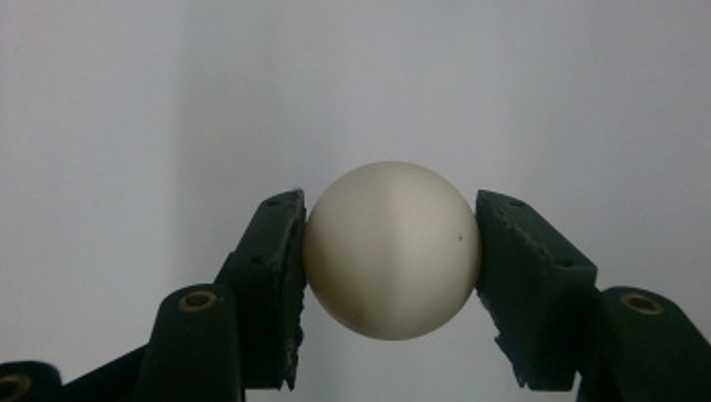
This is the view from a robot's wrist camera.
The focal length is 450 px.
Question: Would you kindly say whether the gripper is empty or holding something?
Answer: Holding something

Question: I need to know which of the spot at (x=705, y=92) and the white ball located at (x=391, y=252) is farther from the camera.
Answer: spot at (x=705, y=92)

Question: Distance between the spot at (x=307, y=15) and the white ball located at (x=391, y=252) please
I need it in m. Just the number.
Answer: 0.267

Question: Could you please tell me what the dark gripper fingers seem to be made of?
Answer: They seem to be made of a dark, hard plastic.

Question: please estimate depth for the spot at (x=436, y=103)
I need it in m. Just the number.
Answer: 0.284

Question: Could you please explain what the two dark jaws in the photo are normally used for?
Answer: They are normally used for grasping and holding objects.

